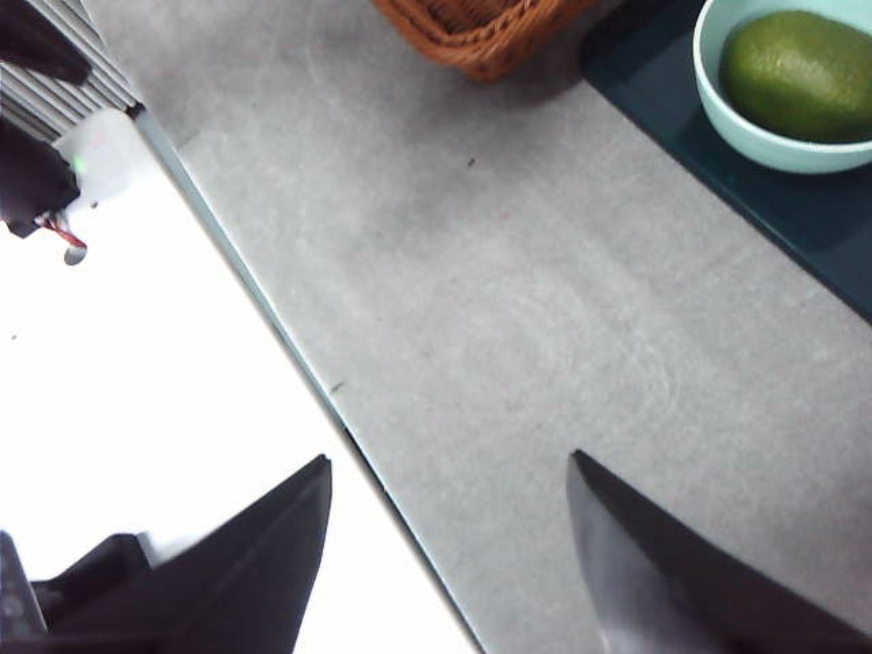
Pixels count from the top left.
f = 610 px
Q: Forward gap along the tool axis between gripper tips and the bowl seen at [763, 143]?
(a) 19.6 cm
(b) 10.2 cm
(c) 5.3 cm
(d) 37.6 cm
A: a
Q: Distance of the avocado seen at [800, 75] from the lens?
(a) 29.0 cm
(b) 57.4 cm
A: a
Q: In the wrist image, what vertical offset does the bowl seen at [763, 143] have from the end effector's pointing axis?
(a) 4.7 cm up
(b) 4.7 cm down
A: a
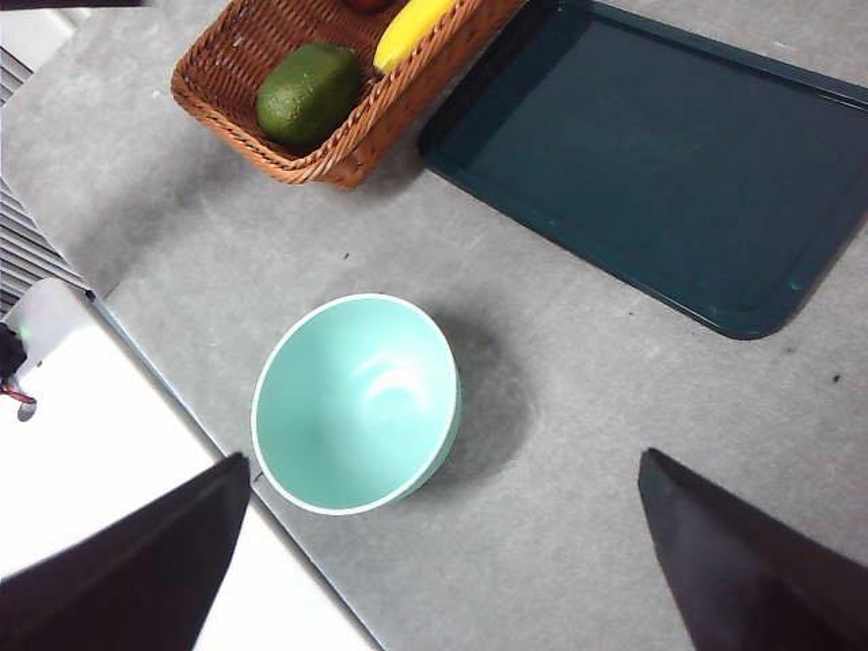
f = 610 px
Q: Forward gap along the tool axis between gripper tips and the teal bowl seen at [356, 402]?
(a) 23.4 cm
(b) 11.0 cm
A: a
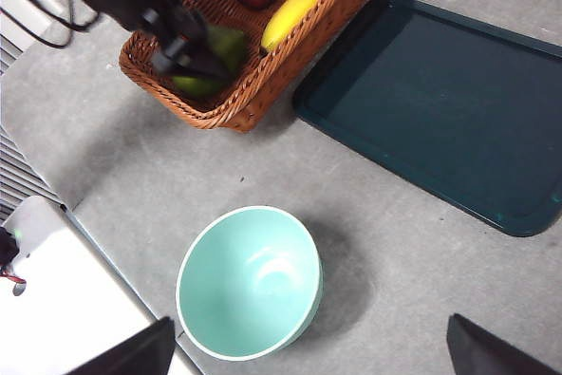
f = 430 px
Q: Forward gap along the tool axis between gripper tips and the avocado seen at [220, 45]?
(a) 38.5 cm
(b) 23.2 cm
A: a
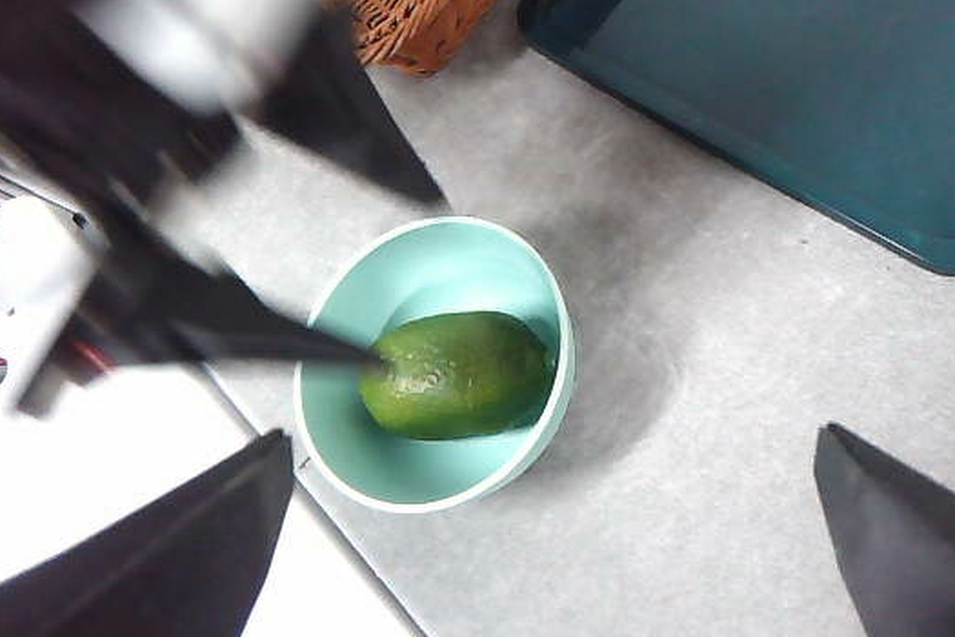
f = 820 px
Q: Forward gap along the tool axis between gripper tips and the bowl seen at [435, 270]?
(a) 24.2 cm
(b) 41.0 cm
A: a
